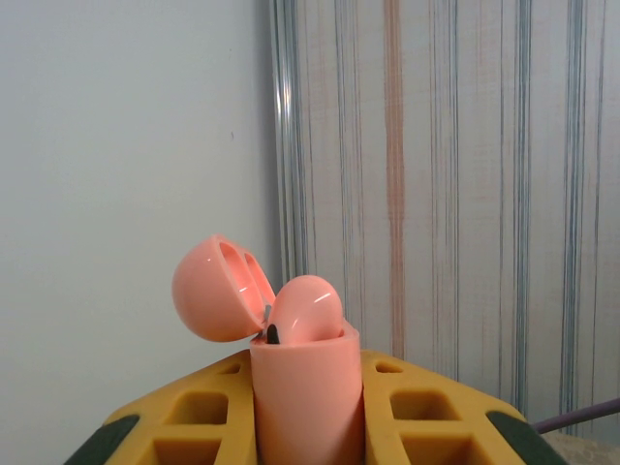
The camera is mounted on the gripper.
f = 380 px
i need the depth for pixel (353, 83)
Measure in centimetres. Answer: 79.3 cm
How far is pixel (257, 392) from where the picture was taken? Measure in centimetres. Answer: 7.2 cm
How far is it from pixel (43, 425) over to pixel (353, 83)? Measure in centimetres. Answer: 79.0 cm
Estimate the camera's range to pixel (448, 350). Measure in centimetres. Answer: 75.3 cm
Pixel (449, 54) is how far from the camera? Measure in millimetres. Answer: 688 mm
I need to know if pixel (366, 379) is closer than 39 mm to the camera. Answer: no
